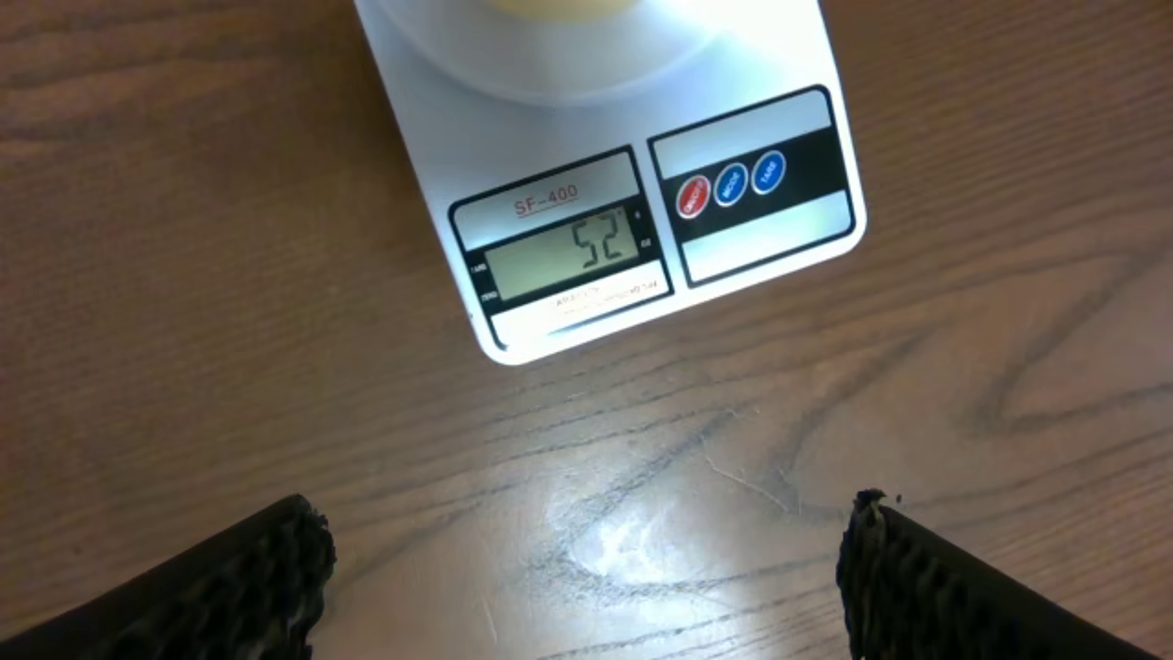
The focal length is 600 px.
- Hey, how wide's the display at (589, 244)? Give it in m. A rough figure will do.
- 0.02 m.
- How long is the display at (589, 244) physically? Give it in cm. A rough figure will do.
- 5 cm.
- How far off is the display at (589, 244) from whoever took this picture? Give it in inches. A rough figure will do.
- 8 in.
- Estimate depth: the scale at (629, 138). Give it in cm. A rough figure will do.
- 20 cm.
